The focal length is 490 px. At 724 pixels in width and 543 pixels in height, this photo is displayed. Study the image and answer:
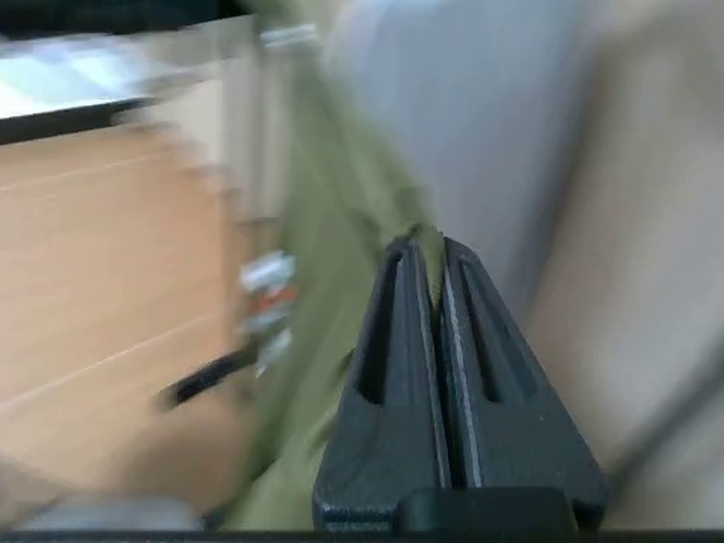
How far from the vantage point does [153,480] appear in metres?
0.951

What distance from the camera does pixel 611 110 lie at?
23.82 inches

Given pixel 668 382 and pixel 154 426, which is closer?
pixel 668 382

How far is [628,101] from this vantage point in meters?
0.584

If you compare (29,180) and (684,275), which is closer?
(684,275)

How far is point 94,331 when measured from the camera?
1.193 m

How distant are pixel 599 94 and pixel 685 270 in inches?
10.14

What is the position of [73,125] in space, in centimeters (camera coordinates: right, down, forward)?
(-101.7, -51.5, 177.3)

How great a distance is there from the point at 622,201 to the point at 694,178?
0.302 ft

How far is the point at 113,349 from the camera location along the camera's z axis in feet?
3.802

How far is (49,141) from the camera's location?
1706 mm

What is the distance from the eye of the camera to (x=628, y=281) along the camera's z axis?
0.687 m

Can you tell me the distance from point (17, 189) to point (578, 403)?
1.659 meters

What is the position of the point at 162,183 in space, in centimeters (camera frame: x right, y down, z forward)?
(-62.9, -28.0, 158.1)

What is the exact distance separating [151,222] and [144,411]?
615 mm

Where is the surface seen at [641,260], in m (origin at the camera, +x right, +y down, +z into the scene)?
(0.393, -0.016, 0.660)

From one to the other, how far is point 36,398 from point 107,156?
35.63 inches

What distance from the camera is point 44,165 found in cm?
162.1

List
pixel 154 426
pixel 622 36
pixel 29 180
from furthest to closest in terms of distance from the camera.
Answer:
pixel 29 180 > pixel 154 426 > pixel 622 36

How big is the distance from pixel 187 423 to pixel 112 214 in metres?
0.745

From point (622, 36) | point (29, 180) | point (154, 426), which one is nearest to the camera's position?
point (622, 36)

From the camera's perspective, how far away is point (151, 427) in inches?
40.60
